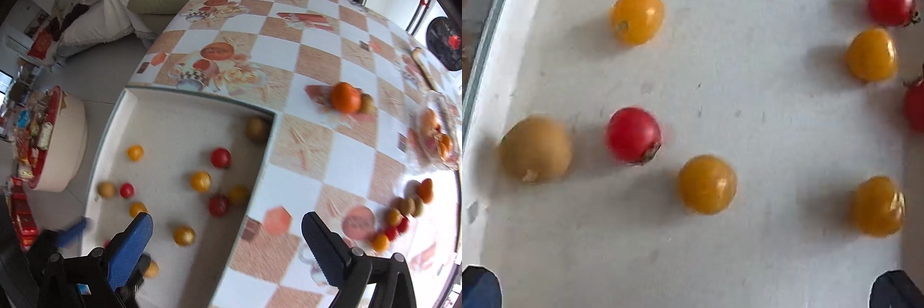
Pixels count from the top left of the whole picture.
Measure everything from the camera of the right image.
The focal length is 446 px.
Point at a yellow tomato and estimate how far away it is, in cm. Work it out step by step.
Location: (706, 185)
Edge pixels: (676, 184), (737, 184)
Size in the image = 737 - 676 = 61 px
Actual size: about 2.2 cm
Distance from the camera = focal length * actual size / size in the image = 446 * 2.2 / 61 = 16.1 cm
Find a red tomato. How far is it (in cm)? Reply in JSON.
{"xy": [890, 2], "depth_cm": 17.3}
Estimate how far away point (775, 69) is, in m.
0.180
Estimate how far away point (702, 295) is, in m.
0.157
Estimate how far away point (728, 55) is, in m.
0.181
